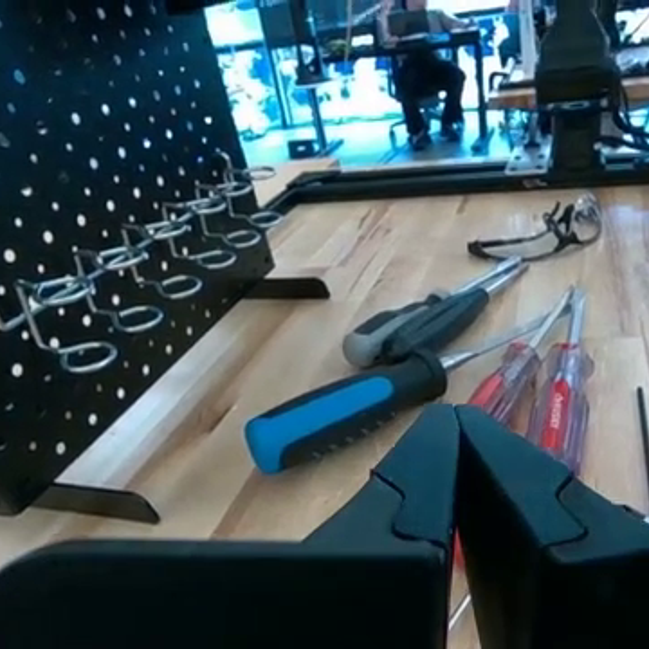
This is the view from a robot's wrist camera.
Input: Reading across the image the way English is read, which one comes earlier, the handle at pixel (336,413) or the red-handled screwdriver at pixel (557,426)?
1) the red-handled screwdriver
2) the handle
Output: 2
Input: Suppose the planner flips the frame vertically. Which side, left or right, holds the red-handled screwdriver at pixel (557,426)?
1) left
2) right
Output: 2
